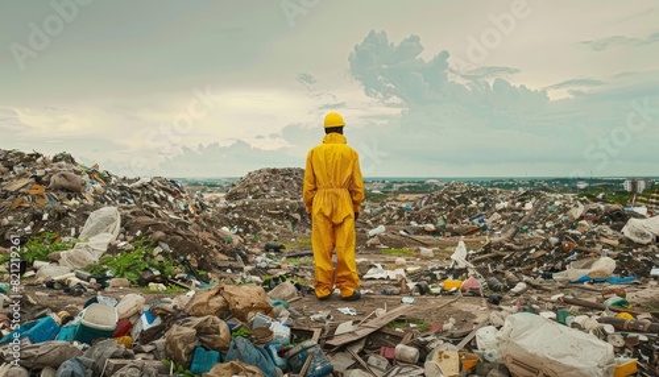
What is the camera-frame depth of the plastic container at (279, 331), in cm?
519.9
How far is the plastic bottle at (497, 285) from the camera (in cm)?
823.4
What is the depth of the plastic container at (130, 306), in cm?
539.8
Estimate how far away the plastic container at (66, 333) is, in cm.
498.0
